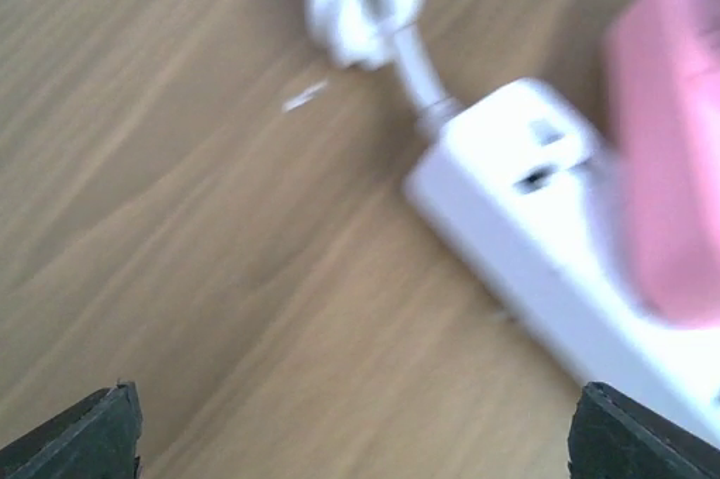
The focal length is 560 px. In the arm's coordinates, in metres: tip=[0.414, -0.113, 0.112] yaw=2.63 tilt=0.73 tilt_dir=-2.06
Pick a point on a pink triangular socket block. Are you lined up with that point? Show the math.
Pink triangular socket block: pixel (710, 154)
Spot straight below the gripper: (359, 403)
Gap right in the image ~ 0.099 m
Gap up in the image ~ 0.065 m
Image right, in the arm's axes = (cos(yaw), sin(yaw)) = (cos(2.63), sin(2.63)) = (-0.872, 0.490)
Image up, in the arm's axes = (-sin(yaw), cos(yaw)) = (-0.490, -0.872)
Move = gap right * image right + gap up * image up = 0.099 * (-0.872, 0.490) + 0.065 * (-0.490, -0.872) = (-0.118, -0.008) m
New position = tip + move = (0.414, -0.113) + (-0.118, -0.008) = (0.296, -0.121) m
Length of the move = sqrt((-0.118)**2 + (-0.008)**2) = 0.118 m
Lined up (within 0.02 m)? 0.118 >= 0.02, so no
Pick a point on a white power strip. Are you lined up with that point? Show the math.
White power strip: pixel (516, 182)
Spot straight below the gripper: (359, 403)
Gap right in the image ~ 0.051 m
Gap up in the image ~ 0.065 m
Image right, in the arm's axes = (cos(yaw), sin(yaw)) = (cos(2.63), sin(2.63)) = (-0.872, 0.490)
Image up, in the arm's axes = (-sin(yaw), cos(yaw)) = (-0.490, -0.872)
Move = gap right * image right + gap up * image up = 0.051 * (-0.872, 0.490) + 0.065 * (-0.490, -0.872) = (-0.076, -0.032) m
New position = tip + move = (0.414, -0.113) + (-0.076, -0.032) = (0.338, -0.145) m
Length of the move = sqrt((-0.076)**2 + (-0.032)**2) = 0.082 m
Lined up (within 0.02 m)? 0.082 >= 0.02, so no
